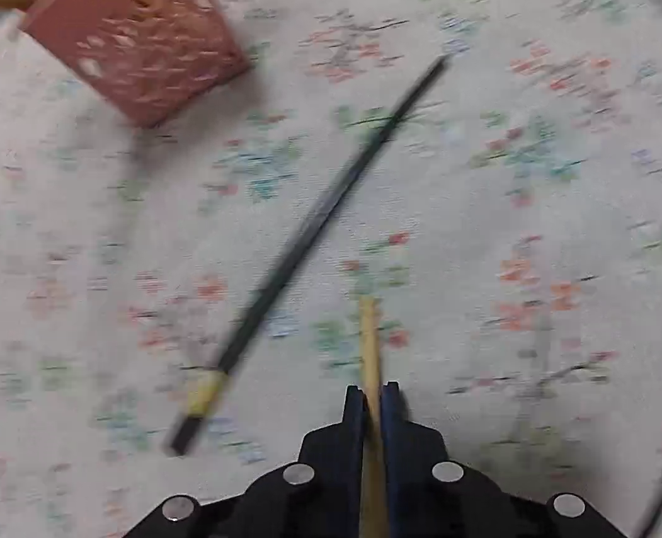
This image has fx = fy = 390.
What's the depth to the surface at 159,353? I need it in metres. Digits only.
0.141
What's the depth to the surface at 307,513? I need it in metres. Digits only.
0.067
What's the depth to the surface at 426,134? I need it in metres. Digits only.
0.131
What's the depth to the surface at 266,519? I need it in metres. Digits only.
0.062
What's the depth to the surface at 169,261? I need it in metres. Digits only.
0.150
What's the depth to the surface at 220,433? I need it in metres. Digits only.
0.127
